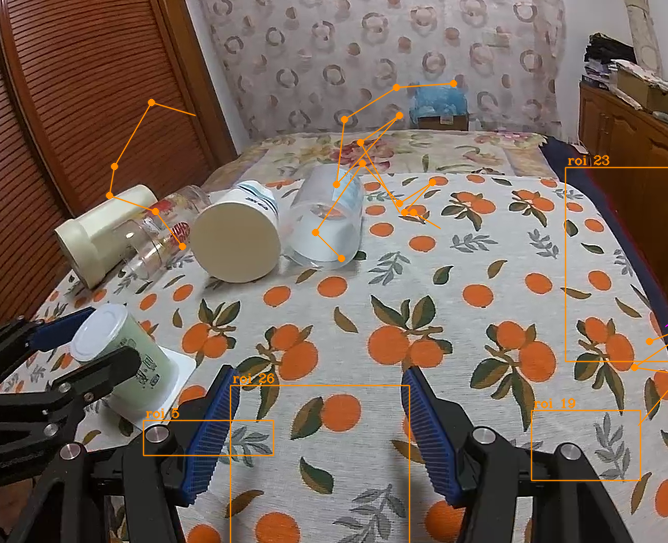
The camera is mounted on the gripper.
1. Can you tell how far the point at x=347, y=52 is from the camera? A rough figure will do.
Looks like 1676 mm.
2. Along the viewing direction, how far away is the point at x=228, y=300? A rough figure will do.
I'd estimate 240 mm.
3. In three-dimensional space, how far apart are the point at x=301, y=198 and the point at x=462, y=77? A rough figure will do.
It's about 1972 mm.
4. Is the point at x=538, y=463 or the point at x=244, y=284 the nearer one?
The point at x=538, y=463 is in front.
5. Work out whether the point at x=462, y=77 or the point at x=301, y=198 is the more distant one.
It's the point at x=462, y=77.
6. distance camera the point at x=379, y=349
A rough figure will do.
Somewhere near 179 mm.
